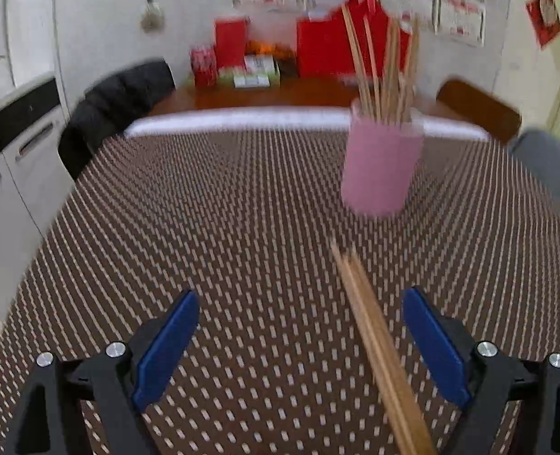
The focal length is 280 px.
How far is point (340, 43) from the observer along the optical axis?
0.726m

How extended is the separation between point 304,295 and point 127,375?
17.7 cm

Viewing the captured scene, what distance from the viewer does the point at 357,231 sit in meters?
0.286

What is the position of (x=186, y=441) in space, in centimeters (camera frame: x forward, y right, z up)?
(13.7, -6.4, -14.1)

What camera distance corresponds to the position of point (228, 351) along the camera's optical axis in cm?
19.1

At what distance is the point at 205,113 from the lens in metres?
0.527

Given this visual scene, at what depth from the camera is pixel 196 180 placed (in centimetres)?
34.8

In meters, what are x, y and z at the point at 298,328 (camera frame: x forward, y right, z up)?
(0.206, 0.013, -0.078)

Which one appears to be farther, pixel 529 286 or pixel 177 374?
pixel 529 286

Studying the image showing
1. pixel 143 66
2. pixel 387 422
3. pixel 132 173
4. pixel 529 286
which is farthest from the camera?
pixel 143 66

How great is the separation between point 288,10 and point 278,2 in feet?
0.160

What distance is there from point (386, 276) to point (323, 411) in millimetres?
136

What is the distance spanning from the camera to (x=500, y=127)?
61.5 cm

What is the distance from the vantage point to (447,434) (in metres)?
0.131

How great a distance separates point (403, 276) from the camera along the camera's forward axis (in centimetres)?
24.1

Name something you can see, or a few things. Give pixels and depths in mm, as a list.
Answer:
- pink cup (381, 170): 263 mm
- brown dotted mat (229, 238): 276 mm
- dark jacket (124, 101): 563 mm

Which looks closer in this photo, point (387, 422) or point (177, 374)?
point (387, 422)

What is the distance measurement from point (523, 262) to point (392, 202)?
7.52 inches
